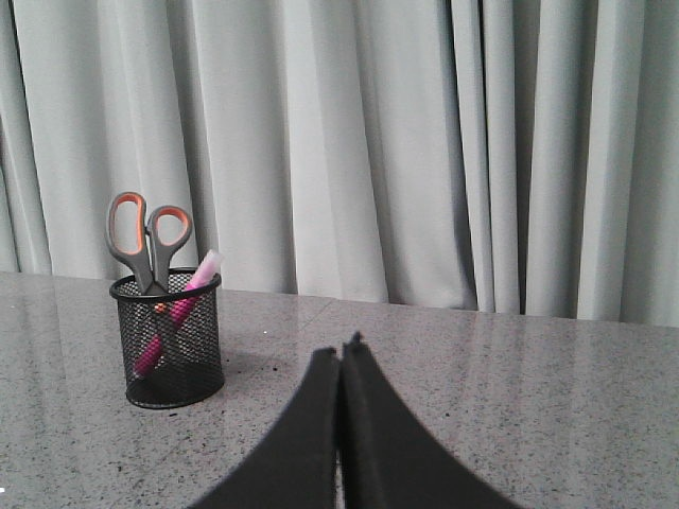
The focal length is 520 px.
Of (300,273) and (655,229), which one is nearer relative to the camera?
(655,229)

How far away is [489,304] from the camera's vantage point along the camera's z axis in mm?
662

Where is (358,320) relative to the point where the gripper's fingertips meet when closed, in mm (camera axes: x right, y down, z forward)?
(17, 60, 500)

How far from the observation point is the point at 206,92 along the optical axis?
0.69 m

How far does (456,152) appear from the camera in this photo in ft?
2.16

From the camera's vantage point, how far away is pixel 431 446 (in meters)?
0.07

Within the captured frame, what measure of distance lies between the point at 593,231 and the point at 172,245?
46.6 centimetres

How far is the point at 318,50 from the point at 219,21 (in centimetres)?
14.3

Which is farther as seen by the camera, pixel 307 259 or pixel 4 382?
pixel 307 259

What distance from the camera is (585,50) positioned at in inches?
23.25

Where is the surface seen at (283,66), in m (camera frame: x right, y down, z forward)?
(-0.078, -0.232, 0.682)

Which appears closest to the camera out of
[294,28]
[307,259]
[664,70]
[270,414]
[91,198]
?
[270,414]

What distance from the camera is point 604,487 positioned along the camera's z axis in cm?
32.3

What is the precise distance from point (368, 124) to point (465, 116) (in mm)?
126

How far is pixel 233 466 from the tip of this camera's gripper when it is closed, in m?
0.27

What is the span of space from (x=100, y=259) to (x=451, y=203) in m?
0.55

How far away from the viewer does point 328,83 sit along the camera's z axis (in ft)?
2.11

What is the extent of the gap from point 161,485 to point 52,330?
1.171 ft

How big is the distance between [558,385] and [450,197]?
0.931 feet

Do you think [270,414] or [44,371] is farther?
[44,371]

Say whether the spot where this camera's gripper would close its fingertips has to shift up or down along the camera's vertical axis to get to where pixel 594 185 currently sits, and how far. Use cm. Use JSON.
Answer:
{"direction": "up", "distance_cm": 9.9}

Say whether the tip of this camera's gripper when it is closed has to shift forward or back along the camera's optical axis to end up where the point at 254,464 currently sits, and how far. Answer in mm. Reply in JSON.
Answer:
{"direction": "back", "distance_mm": 47}

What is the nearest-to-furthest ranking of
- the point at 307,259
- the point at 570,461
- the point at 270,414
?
the point at 570,461
the point at 270,414
the point at 307,259

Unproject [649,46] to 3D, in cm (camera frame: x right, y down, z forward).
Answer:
(33.2, -21.4, 56.8)

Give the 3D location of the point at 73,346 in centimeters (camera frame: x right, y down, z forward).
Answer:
(-28.7, 10.9, 55.7)

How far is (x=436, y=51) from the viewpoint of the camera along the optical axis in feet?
2.06

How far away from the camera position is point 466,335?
0.57m
